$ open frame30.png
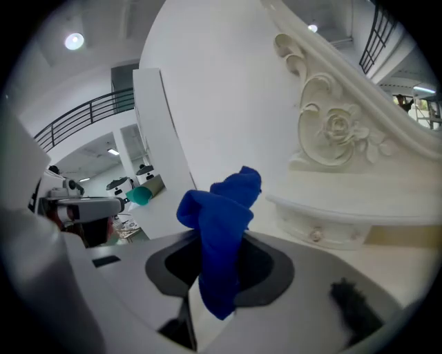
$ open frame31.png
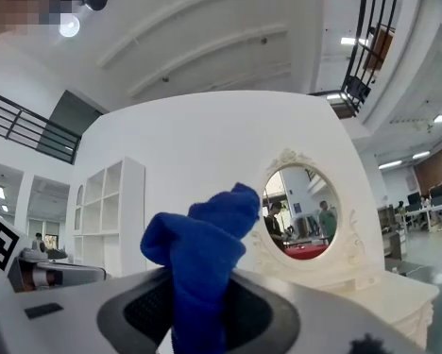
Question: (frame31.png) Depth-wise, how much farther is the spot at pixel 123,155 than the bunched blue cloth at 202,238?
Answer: ~1387 mm

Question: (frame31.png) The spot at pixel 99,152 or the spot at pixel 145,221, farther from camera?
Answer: the spot at pixel 99,152

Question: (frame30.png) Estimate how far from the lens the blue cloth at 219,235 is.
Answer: ~76 mm

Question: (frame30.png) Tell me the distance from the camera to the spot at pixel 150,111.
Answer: ~653 mm

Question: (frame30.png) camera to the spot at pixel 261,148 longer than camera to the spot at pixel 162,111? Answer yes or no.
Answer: no

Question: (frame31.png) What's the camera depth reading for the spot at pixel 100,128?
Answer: ~2036 mm

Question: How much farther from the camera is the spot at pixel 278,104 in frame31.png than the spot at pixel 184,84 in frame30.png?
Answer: 624 mm

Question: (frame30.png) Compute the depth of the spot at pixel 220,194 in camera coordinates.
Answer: ~96 mm

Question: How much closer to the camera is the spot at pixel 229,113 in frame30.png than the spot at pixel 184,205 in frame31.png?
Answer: 659 mm

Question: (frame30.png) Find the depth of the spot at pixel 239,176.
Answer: ~100 mm

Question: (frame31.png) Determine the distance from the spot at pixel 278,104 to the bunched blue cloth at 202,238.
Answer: ~1274 mm

